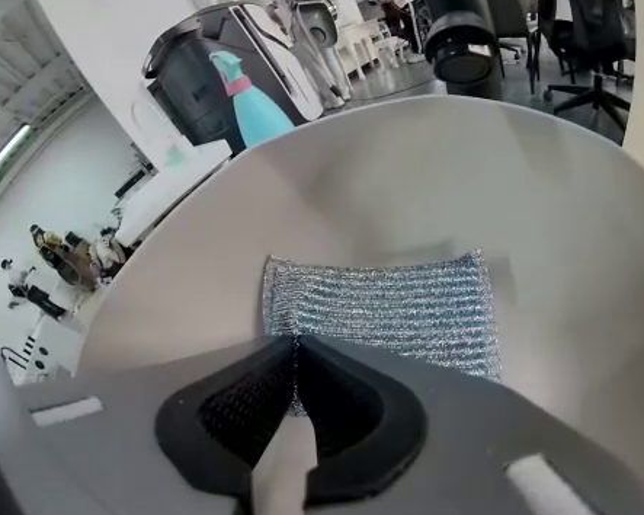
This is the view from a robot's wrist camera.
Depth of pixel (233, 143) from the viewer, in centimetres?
97.4 centimetres.
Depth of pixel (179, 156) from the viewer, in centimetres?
97.4 centimetres.
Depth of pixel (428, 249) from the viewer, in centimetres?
15.6 centimetres.
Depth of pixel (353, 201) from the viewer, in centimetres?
14.4 centimetres.
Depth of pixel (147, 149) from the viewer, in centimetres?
95.9 centimetres.
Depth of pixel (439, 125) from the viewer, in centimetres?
11.4 centimetres.
